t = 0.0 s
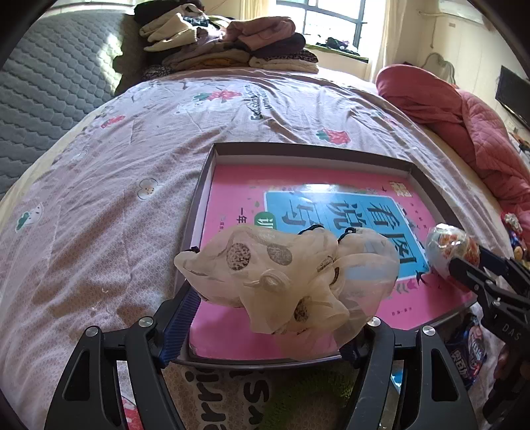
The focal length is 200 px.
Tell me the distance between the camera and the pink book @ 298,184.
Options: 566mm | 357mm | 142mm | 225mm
225mm

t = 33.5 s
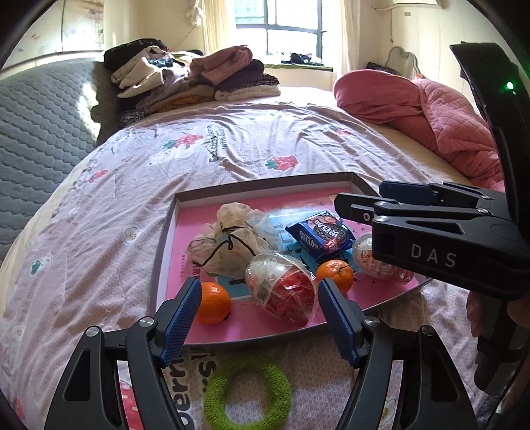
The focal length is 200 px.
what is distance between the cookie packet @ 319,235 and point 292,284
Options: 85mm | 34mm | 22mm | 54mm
85mm

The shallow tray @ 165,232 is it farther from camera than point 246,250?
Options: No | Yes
Yes

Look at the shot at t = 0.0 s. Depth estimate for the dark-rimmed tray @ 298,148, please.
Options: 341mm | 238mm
238mm

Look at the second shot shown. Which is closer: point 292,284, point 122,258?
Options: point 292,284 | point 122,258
point 292,284

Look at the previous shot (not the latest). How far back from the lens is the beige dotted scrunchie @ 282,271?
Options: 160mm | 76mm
76mm

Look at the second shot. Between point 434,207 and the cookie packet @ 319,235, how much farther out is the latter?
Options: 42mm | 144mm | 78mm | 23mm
144mm

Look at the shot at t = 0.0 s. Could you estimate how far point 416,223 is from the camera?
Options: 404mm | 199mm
199mm

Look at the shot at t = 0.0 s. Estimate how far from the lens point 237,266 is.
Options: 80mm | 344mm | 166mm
80mm

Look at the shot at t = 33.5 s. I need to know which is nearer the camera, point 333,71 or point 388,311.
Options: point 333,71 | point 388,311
point 388,311

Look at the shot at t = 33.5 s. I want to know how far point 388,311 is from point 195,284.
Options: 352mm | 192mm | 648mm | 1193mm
192mm

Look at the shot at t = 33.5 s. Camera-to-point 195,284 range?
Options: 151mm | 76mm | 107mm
107mm

